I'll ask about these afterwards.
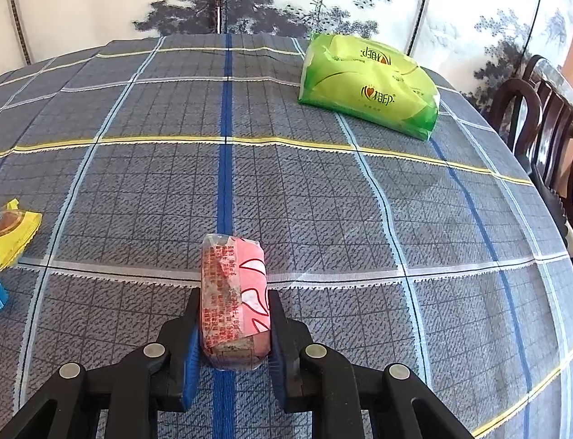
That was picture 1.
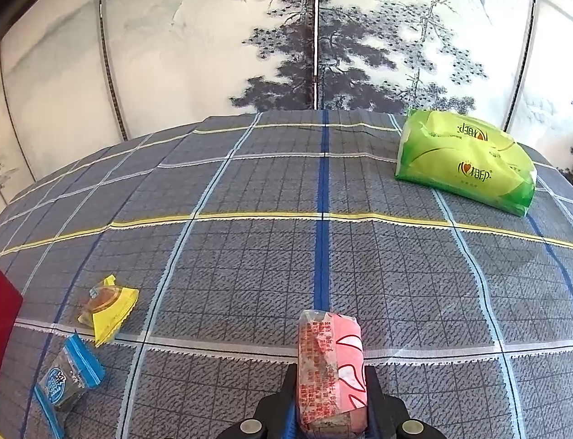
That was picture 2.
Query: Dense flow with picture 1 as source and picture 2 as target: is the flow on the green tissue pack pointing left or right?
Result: right
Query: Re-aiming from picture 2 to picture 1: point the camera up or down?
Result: down
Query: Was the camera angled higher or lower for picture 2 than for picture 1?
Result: higher
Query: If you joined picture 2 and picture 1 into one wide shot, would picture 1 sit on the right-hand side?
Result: yes
